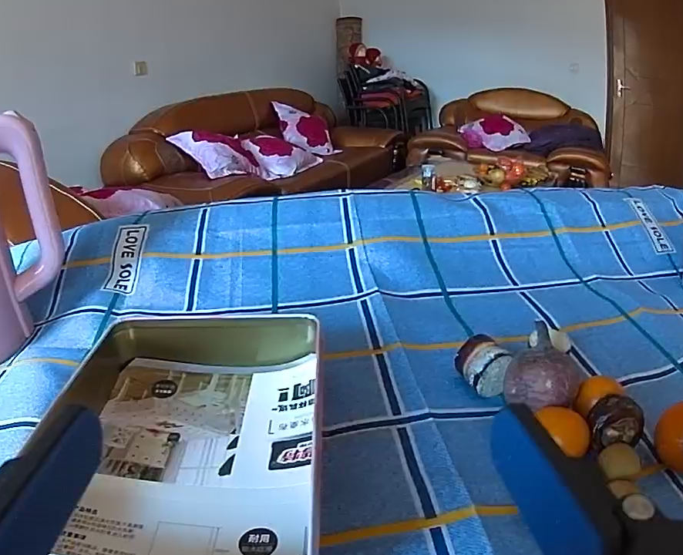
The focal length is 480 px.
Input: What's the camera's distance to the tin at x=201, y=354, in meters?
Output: 0.326m.
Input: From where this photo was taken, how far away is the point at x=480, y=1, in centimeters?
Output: 362.5cm.
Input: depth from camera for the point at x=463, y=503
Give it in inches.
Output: 8.3in.
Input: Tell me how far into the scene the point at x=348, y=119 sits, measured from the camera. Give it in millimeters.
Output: 4051mm.
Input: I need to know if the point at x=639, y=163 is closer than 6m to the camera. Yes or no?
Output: Yes.
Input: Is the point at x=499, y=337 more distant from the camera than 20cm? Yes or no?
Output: Yes.
